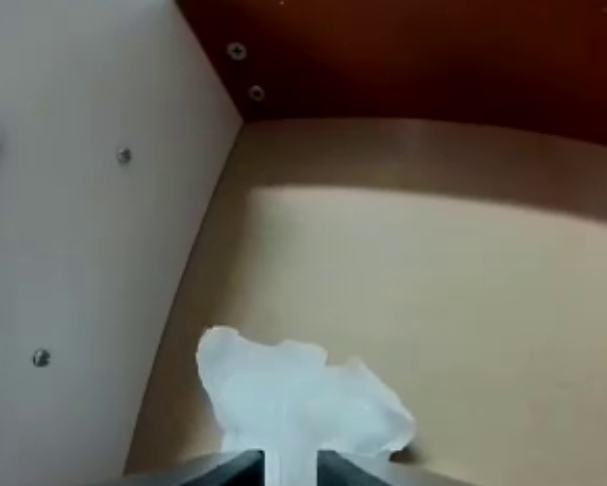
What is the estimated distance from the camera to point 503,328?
0.400 ft

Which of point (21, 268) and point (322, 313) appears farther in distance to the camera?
point (322, 313)

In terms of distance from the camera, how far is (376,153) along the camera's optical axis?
0.587 ft

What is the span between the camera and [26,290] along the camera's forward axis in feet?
0.307

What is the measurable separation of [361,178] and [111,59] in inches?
5.32

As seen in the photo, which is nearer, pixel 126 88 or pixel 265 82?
pixel 126 88

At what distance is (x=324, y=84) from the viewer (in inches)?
7.12

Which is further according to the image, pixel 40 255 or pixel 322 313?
pixel 322 313

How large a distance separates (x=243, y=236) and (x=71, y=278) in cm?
9.1

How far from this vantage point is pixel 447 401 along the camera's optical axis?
4.55 inches

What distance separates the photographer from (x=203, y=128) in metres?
0.184

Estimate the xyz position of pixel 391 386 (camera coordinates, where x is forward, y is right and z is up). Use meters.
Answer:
(0.124, 0.039, -0.061)

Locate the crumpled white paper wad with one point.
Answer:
[299,389]

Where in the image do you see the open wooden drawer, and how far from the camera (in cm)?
[453, 40], 13.6 cm

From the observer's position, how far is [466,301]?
0.432ft

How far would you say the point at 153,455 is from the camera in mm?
136

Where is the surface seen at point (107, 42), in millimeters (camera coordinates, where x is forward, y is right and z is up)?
(117, -83, 91)

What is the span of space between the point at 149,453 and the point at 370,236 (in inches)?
6.57

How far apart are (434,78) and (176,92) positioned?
136mm
